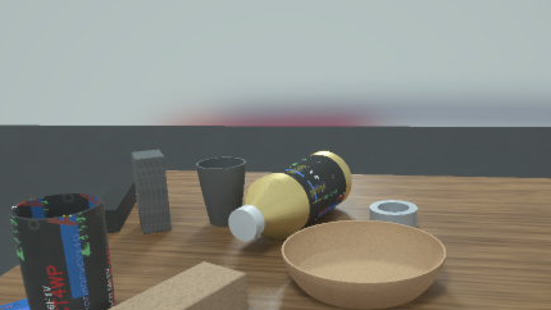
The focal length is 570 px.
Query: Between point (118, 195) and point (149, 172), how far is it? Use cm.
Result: Around 8.5 cm
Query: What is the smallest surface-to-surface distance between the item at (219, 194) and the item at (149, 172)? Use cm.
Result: Around 3.2 cm
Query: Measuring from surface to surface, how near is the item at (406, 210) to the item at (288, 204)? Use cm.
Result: Around 3.5 cm
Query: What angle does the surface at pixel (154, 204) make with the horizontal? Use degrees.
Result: Around 90°
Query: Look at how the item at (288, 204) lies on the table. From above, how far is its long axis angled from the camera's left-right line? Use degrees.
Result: Around 59°
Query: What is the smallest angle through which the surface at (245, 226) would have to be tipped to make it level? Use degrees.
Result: Around 90°
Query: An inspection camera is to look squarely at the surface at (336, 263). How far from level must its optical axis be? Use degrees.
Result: Around 90°
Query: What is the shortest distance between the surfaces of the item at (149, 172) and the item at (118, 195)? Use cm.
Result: Around 1.8 cm
